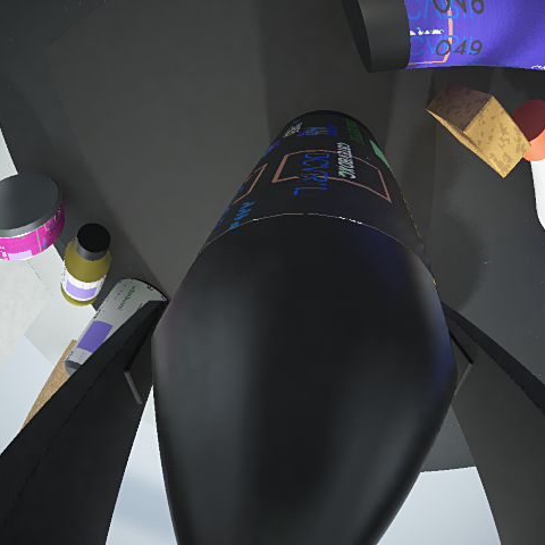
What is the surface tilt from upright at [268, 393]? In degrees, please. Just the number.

26

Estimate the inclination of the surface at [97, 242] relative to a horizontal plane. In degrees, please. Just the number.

90

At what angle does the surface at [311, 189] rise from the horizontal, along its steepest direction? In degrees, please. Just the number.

90

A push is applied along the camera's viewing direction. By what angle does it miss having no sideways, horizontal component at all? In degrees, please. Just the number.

43

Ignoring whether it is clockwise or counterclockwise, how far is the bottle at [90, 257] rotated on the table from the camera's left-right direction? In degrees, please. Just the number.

49

